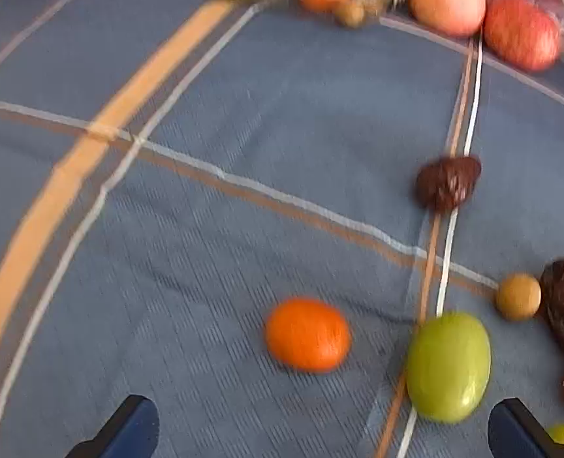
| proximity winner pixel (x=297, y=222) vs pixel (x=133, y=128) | Pixel (x=297, y=222). |
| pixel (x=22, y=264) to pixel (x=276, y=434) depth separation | 5.3 cm. |
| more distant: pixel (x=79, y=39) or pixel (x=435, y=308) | Pixel (x=79, y=39). |
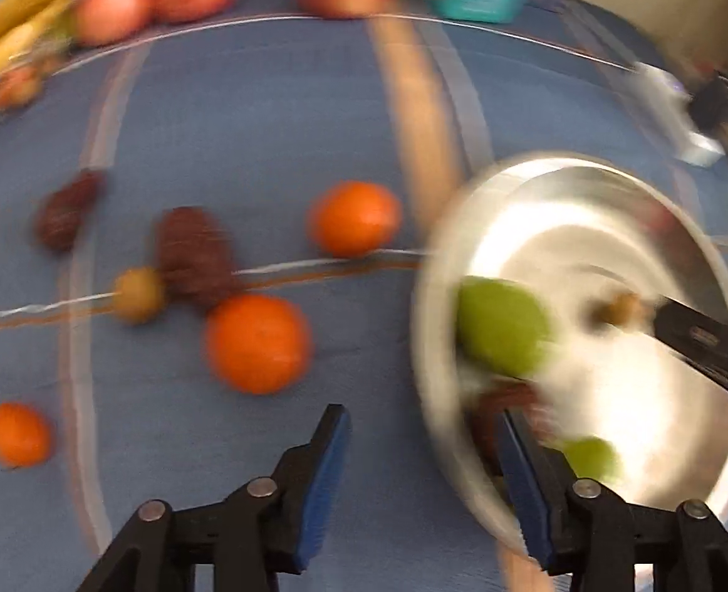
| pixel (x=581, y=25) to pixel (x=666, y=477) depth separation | 15.3 cm. |
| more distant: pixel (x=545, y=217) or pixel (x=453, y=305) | Pixel (x=545, y=217). |
